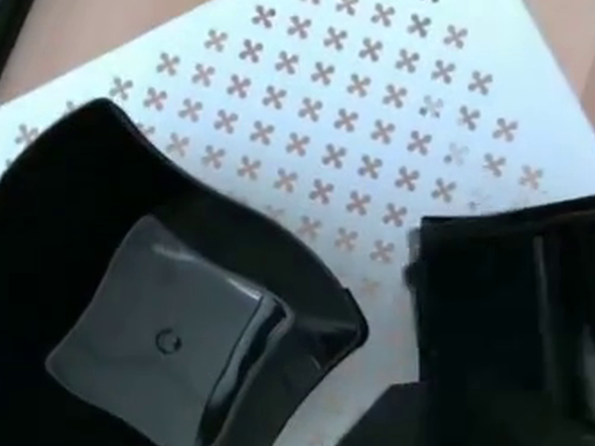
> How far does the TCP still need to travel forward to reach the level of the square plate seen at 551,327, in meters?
0.037 m
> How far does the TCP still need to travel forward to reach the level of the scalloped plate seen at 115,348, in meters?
0.049 m
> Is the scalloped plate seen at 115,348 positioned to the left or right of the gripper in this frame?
left
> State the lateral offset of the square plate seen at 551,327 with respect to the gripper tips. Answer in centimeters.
right by 3.1 cm
